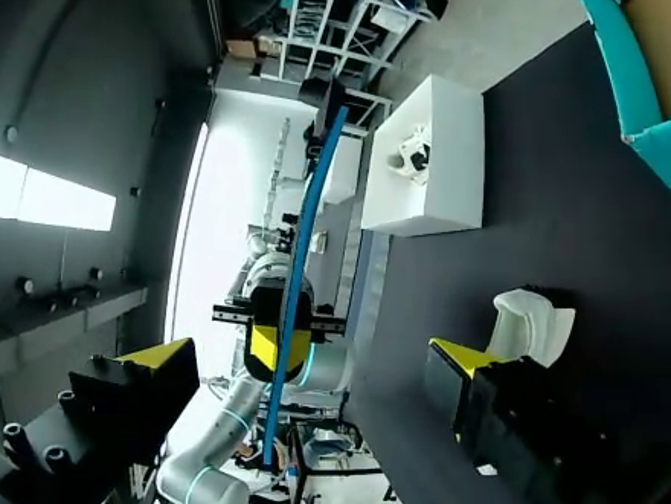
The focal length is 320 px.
estimated depth of the surface at (118,318) ... 13.8 feet
depth to the surface at (63,385) ... 8.3 feet
proximity winner the surface at (478,410) vs the surface at (363,462) ... The surface at (478,410)
the surface at (258,345) depth value ... 0.8 feet
the surface at (118,356) depth value ... 14.0 feet
distance from camera to the surface at (386,228) ... 2.7 feet
